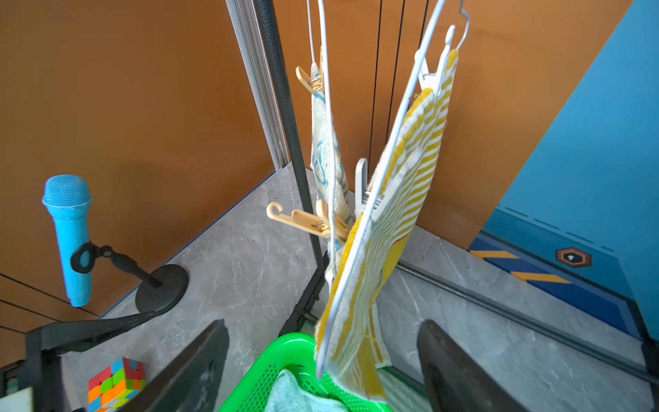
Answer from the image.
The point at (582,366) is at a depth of 39.6 centimetres.
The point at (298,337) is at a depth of 37.2 centimetres.
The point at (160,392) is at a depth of 6.0 centimetres.
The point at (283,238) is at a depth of 61.4 centimetres.
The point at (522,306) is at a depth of 46.3 centimetres.
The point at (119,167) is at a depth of 47.3 centimetres.
